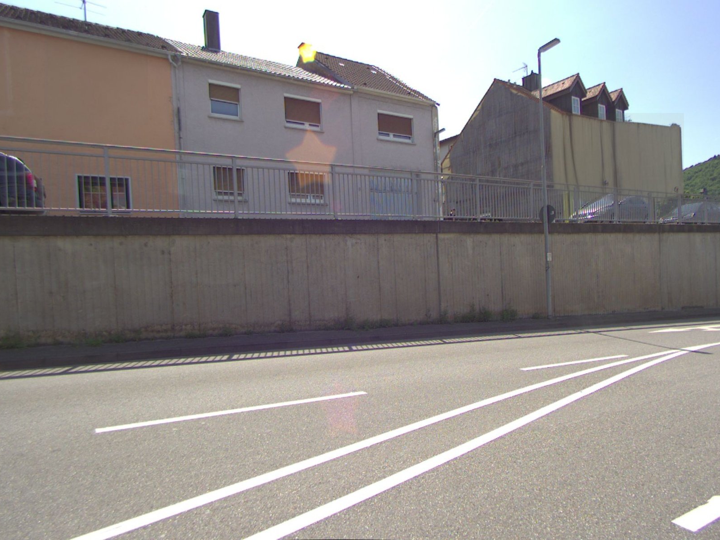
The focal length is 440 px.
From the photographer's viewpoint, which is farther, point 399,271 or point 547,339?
point 399,271

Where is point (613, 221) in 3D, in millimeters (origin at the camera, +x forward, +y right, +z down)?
(16986, 9476, -1740)

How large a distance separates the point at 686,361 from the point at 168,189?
15055 millimetres

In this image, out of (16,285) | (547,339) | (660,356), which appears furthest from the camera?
(547,339)

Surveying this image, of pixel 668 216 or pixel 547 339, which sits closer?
pixel 547 339

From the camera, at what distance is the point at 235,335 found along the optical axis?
891 centimetres

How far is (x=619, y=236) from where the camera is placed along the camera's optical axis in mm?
17339

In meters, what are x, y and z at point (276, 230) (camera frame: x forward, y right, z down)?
(9.80, -1.87, -0.85)

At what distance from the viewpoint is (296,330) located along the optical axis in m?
9.66

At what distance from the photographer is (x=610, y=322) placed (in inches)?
541

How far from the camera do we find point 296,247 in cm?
1011

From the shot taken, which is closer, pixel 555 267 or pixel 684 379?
pixel 684 379

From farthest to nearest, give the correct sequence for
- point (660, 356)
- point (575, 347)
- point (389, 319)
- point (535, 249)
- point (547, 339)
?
point (535, 249)
point (389, 319)
point (547, 339)
point (575, 347)
point (660, 356)

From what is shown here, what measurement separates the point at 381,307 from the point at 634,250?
12.3m

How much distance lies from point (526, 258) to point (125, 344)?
11749 millimetres

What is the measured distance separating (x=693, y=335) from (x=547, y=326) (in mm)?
3291

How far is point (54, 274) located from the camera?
760 centimetres

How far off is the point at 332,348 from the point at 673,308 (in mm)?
15995

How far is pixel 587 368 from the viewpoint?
6.98 meters

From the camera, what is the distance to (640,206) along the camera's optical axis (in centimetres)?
1831

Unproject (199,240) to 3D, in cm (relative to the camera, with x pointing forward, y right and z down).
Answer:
(894, -330, -58)

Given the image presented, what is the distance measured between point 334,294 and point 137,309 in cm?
433

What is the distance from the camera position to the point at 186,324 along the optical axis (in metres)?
8.81
